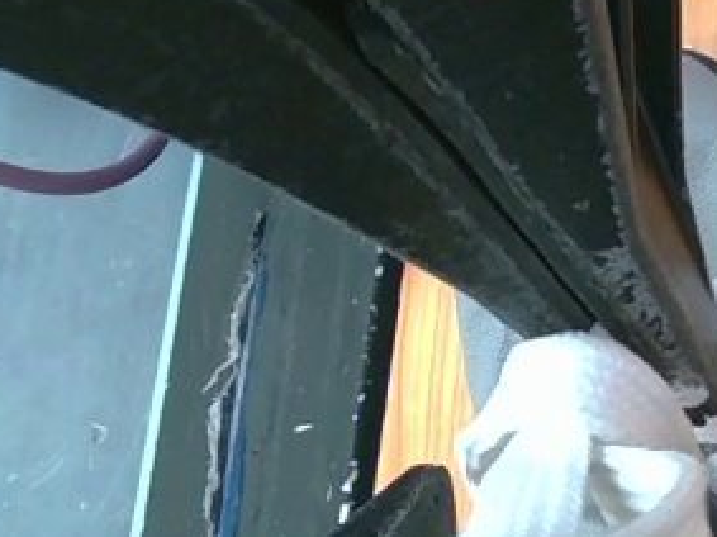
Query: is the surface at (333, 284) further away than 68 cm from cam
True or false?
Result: False
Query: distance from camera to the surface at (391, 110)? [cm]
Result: 8.8 cm
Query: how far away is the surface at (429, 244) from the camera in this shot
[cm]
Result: 10.0 cm
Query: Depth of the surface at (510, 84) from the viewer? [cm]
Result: 8.4 cm
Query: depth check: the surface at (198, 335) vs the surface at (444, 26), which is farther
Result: The surface at (198, 335)
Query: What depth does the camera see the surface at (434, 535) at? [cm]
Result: 13.4 cm
